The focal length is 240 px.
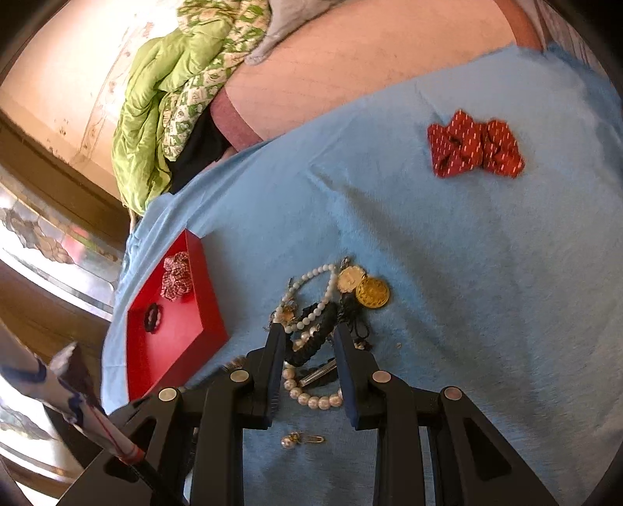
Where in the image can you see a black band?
[312, 343]

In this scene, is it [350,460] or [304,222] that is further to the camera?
[304,222]

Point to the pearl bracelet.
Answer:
(315,401)

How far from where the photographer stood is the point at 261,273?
10.29 inches

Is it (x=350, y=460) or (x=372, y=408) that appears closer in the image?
(x=372, y=408)

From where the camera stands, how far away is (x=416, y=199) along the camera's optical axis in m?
0.188

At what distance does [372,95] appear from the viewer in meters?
0.322

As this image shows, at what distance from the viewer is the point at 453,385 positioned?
113 mm

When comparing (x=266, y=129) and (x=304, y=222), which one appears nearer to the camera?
(x=304, y=222)

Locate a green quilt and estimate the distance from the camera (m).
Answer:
[156,117], 0.482 m

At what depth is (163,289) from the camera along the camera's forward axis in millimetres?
327

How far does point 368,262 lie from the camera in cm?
19.1

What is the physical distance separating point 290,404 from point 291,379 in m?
0.021

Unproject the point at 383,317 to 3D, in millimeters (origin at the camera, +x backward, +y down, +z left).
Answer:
(-163, 35, -55)

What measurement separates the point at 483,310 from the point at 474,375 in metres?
0.042

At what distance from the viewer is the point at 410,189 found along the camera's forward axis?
195 millimetres

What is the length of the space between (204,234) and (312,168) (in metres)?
0.229

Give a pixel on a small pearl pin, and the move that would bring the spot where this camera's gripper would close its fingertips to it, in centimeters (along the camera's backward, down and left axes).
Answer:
[302,440], offset (-1.7, 9.3, 0.5)

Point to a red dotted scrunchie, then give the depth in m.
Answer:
[475,150], 0.137 m

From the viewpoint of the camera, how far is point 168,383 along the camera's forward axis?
23.7 cm

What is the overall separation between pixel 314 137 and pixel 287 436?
0.390 meters

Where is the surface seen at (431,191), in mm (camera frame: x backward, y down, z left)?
(-181, -67, -108)
